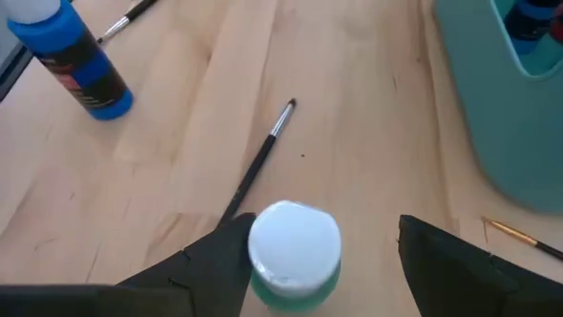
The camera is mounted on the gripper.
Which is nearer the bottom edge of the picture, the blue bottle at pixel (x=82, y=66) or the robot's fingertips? the robot's fingertips
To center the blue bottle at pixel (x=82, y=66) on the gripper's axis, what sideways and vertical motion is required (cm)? left: 14.6 cm, up: 5.1 cm
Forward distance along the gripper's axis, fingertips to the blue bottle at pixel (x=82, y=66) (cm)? 10.4 cm
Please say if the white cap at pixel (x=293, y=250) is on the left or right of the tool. left
